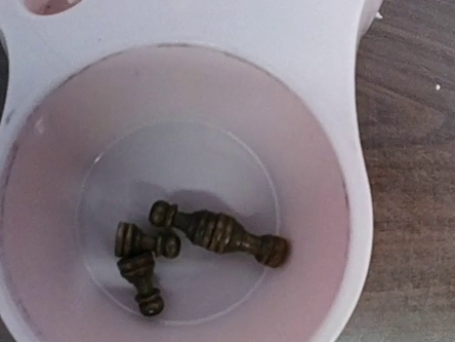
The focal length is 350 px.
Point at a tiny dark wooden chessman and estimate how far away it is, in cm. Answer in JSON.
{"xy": [215, 232], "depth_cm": 13.7}
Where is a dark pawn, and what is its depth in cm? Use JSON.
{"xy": [131, 240], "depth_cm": 13.7}
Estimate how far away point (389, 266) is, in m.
0.161
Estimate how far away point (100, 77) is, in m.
0.110
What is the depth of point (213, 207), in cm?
15.0
